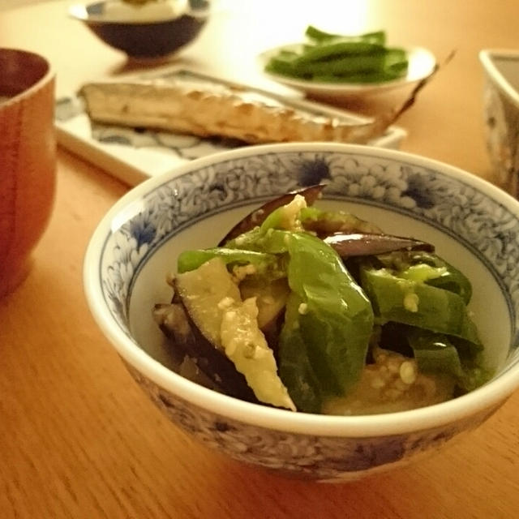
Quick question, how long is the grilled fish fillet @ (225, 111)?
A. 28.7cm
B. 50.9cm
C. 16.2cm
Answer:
C. 16.2cm
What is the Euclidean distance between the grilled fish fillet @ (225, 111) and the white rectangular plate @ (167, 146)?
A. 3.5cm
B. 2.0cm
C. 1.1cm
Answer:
A. 3.5cm
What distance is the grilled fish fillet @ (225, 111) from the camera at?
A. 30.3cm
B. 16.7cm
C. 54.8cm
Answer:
C. 54.8cm
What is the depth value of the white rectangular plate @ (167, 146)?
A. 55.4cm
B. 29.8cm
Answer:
A. 55.4cm
